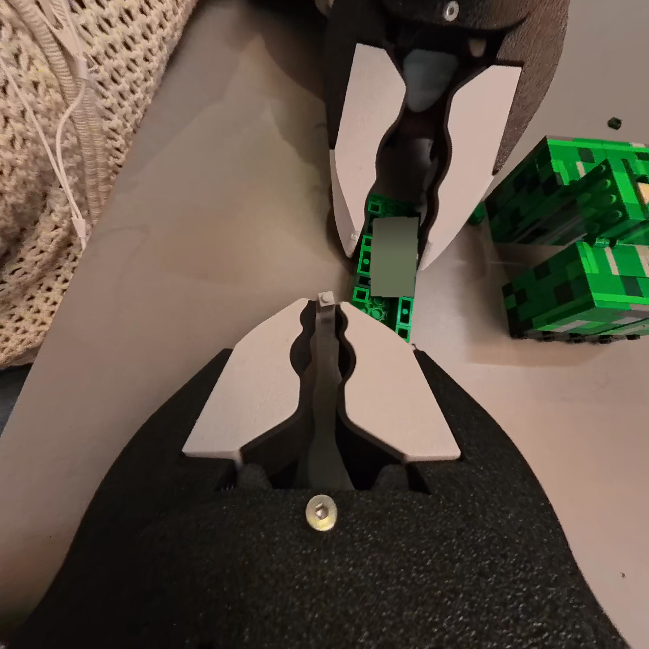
### Estimate, in the real 3D scene, the distance from the spot at pixel (27, 128) to the spot at pixel (247, 236).
[A] 68 mm [B] 110 mm [C] 176 mm [D] 43 mm
B

### Is the spot at pixel (272, 252) more than 330 mm from where the picture was taken?
[A] Yes [B] No
B

### Out of the spot at pixel (55, 351) and the spot at pixel (51, 550), which is closer in?
[A] the spot at pixel (55, 351) [B] the spot at pixel (51, 550)
B

### What's the spatial distance between the spot at pixel (223, 321) and the spot at pixel (55, 351)?
[A] 124 mm [B] 54 mm [C] 82 mm [D] 187 mm
C

